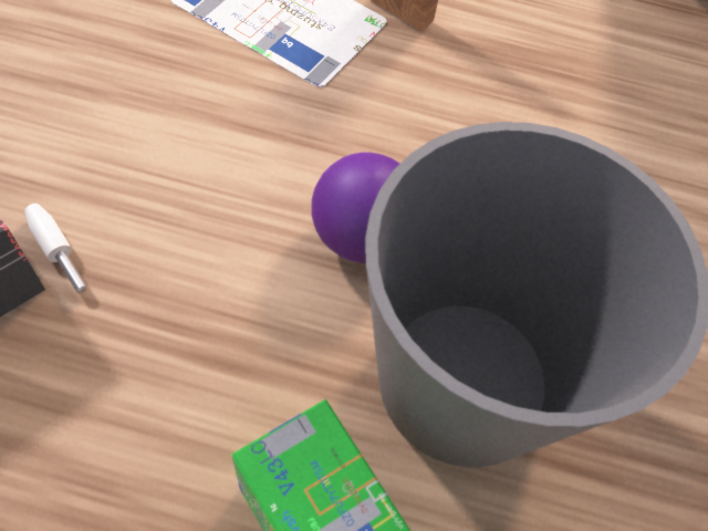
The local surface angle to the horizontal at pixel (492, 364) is 0°.
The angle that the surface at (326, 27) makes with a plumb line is 90°.
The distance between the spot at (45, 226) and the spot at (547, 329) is 7.1in.
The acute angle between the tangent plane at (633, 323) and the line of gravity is 9°.
